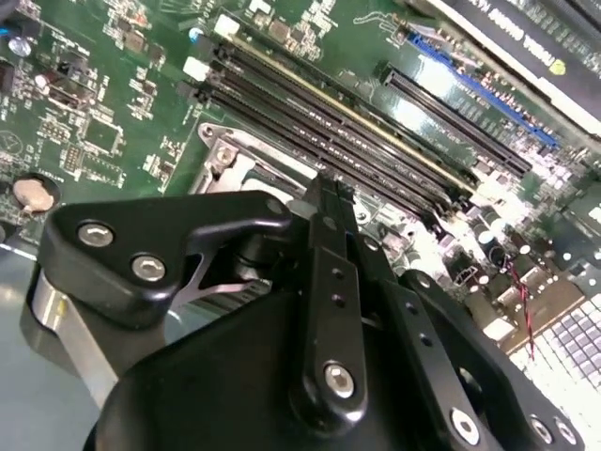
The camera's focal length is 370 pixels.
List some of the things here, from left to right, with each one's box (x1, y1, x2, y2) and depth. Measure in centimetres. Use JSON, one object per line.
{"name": "green motherboard", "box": [0, 0, 596, 243], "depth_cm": 17.8}
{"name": "red black wire", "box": [506, 261, 534, 361], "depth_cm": 22.2}

